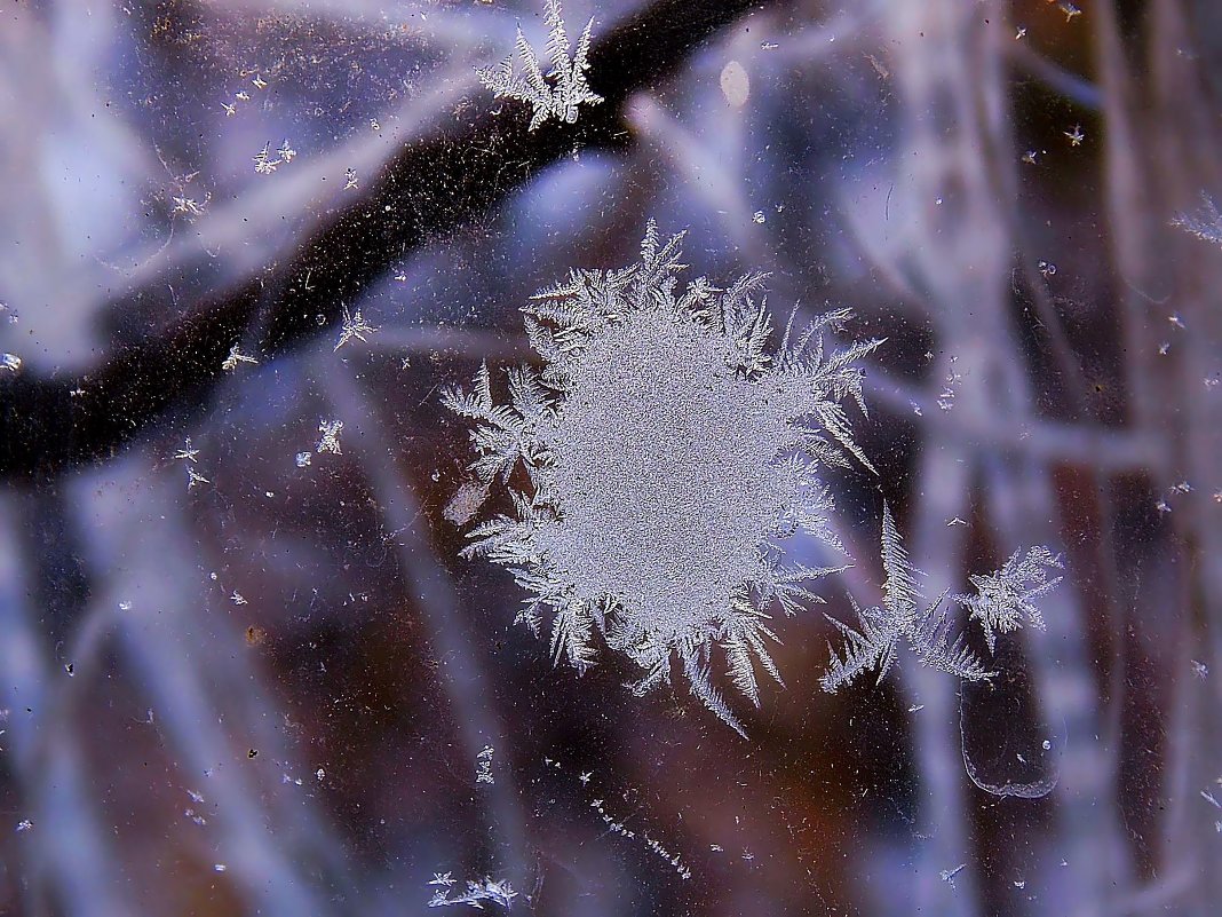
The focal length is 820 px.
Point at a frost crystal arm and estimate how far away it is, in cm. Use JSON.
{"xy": [1012, 593], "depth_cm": 5.5}
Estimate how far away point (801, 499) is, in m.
0.055
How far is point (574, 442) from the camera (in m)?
0.054
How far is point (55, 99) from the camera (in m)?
0.054
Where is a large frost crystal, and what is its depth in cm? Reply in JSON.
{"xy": [663, 468], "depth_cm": 5.3}
